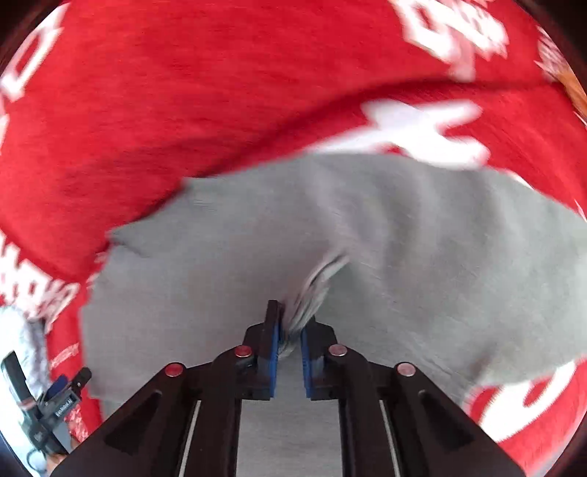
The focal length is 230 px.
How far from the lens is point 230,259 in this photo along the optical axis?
0.556 ft

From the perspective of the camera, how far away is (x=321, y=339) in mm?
90

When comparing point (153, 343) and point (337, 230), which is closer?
point (337, 230)

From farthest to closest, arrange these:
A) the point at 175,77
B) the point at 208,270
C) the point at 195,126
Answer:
the point at 208,270 > the point at 195,126 > the point at 175,77

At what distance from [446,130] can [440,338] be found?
173mm

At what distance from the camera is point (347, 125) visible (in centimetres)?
17.9

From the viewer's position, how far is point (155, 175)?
17.8 cm

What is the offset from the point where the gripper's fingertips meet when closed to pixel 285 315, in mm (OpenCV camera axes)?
(-2, -3, -16)

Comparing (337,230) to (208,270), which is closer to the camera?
(337,230)

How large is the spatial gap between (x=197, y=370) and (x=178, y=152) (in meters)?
0.17

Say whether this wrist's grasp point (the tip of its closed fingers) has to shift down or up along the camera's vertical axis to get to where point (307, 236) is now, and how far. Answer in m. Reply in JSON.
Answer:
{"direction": "up", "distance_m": 0.046}

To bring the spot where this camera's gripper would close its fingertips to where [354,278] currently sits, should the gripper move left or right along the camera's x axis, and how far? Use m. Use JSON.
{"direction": "right", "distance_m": 0.039}

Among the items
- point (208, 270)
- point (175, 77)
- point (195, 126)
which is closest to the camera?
point (175, 77)

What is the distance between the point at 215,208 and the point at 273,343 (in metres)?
0.14

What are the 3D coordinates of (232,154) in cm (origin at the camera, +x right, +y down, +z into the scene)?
(-5.0, -8.9, 18.9)

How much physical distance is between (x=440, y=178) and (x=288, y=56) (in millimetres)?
135

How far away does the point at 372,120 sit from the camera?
17.2 cm

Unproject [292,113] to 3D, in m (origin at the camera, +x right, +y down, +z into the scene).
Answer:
(0.005, -0.112, 0.160)

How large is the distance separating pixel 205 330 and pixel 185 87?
18.2 cm

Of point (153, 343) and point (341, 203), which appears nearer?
point (341, 203)

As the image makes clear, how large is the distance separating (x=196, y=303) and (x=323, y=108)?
0.671 ft

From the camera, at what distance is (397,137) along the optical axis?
0.520 feet

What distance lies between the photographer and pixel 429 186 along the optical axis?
0.417 ft

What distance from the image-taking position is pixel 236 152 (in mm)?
191

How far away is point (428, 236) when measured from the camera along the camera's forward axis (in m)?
0.12

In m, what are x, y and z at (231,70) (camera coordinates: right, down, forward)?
(-0.037, -0.121, 0.112)

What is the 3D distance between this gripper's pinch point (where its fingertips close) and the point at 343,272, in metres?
0.04
